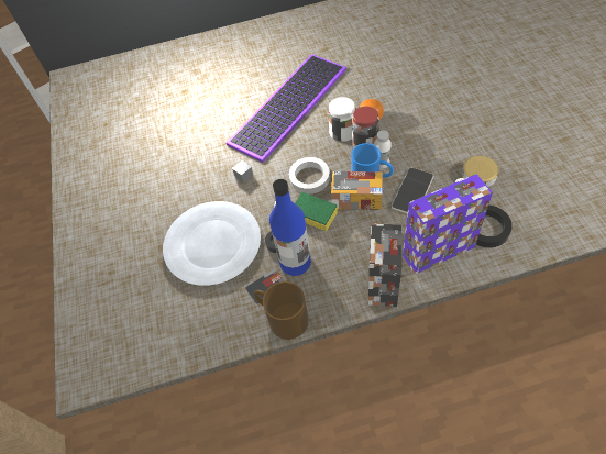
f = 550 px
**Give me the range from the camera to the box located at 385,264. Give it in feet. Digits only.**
3.6

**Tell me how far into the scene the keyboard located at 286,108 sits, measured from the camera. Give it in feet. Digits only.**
5.2

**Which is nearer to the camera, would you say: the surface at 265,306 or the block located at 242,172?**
surface at 265,306

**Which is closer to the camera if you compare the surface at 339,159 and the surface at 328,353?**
surface at 339,159

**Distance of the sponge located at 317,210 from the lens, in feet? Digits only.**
4.5

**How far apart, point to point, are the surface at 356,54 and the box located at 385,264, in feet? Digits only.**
2.9

